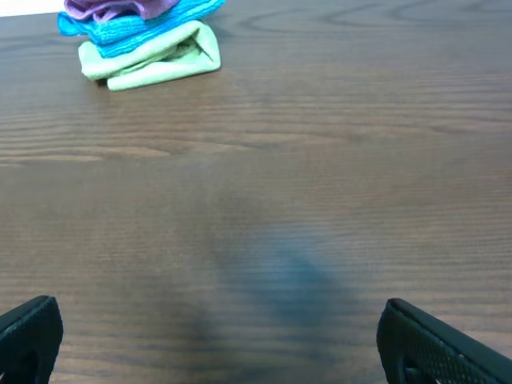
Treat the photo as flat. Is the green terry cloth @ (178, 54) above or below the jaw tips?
Above
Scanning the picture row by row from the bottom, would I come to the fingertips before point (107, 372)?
No
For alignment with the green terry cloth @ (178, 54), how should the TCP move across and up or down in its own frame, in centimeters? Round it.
Left 4 centimeters, up 4 centimeters
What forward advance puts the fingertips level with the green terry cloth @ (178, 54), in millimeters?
349 millimeters
